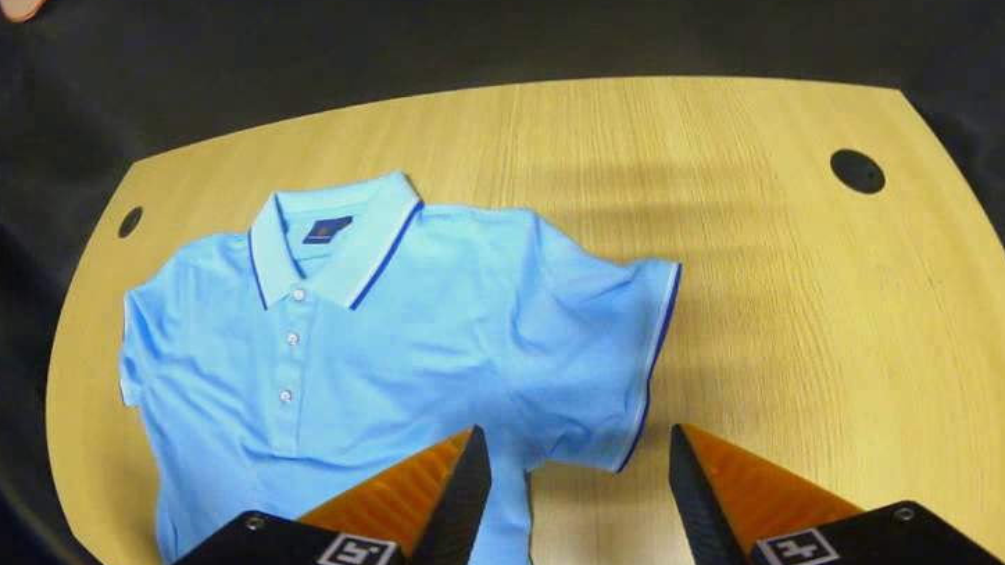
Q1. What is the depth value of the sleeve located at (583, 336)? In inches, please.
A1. approx. 9.9 in

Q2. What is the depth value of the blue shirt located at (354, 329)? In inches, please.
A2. approx. 10.2 in

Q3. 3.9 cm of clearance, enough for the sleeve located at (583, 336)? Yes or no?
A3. no

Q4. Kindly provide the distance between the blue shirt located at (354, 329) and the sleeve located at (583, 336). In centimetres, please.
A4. approx. 14.7 cm

